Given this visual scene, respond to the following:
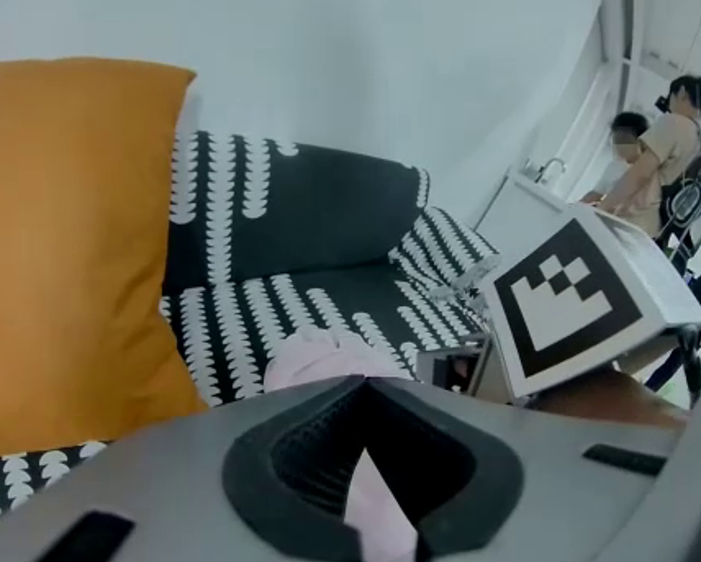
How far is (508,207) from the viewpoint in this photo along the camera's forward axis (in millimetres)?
1245

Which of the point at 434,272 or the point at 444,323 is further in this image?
the point at 434,272

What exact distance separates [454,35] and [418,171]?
1.394ft

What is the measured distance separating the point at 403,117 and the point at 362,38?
9.66 inches

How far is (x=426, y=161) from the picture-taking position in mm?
760

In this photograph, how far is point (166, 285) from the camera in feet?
1.42

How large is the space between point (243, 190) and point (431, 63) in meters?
0.60

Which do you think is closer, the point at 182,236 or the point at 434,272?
the point at 182,236

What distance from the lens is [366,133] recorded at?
1.865 ft

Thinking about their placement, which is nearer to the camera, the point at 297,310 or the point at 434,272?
the point at 297,310

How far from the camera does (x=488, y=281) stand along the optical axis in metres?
0.12

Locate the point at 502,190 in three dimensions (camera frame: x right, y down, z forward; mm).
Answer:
(894, -518, 1251)

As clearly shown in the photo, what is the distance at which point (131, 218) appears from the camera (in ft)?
0.71

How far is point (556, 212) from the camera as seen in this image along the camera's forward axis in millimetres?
1052

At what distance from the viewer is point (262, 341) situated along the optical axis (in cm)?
43.6

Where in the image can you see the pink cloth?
(379, 502)

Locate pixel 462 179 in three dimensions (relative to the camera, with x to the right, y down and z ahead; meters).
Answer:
(0.488, -0.436, 0.957)

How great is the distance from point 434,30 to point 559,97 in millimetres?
1269
